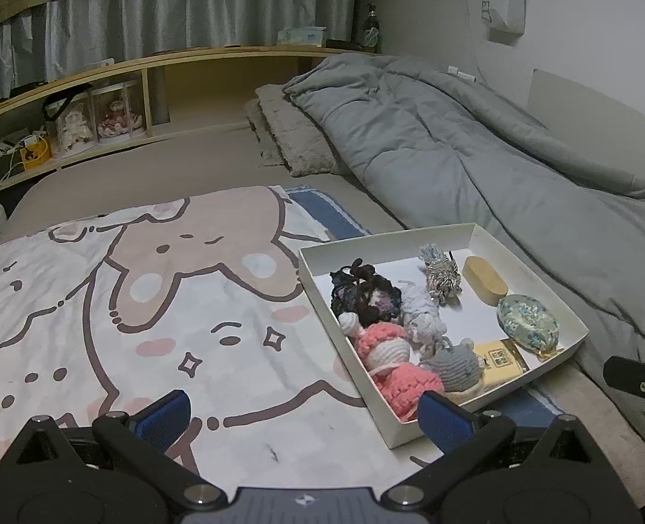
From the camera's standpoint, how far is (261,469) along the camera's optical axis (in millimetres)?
250

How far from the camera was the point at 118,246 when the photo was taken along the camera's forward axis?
51.3 cm

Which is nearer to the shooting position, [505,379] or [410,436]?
[410,436]

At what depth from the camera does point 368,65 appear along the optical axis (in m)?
0.91

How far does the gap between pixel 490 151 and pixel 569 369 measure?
0.48 metres

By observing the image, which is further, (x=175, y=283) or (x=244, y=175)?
(x=244, y=175)

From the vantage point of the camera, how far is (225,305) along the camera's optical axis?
423 millimetres

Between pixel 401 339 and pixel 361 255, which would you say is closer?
pixel 401 339

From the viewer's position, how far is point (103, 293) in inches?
16.42

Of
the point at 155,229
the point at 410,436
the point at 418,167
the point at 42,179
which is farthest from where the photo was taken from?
the point at 42,179

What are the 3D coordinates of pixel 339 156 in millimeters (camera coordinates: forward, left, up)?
(882, -45, 281)

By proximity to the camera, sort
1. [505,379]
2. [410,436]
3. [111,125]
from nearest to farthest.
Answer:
[410,436] → [505,379] → [111,125]

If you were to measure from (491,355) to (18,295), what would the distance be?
677mm

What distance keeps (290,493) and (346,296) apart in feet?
1.03

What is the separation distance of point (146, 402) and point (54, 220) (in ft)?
1.91

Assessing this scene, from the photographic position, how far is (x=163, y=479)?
0.182ft

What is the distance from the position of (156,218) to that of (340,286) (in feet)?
1.31

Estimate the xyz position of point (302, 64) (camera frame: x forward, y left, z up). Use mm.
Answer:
(1323, 73, 863)

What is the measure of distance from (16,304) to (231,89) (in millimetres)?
1173

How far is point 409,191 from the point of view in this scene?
64.8cm

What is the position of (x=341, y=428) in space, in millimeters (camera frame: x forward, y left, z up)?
(290, -19, -152)

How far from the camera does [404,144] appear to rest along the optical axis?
733 mm

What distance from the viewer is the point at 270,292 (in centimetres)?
44.8
